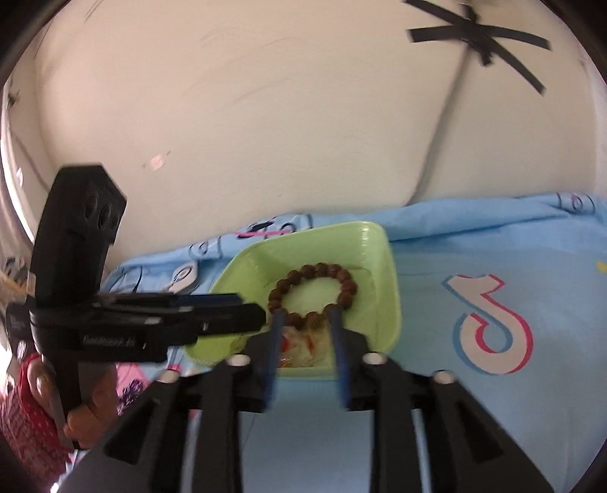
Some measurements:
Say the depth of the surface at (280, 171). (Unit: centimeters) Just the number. 29.4
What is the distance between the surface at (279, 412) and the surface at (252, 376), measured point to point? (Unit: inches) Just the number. 4.3
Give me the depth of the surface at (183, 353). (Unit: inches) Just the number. 9.2
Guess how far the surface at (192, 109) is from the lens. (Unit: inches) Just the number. 10.0
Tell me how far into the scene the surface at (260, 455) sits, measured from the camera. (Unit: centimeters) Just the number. 12.2
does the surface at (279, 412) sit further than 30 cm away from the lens No
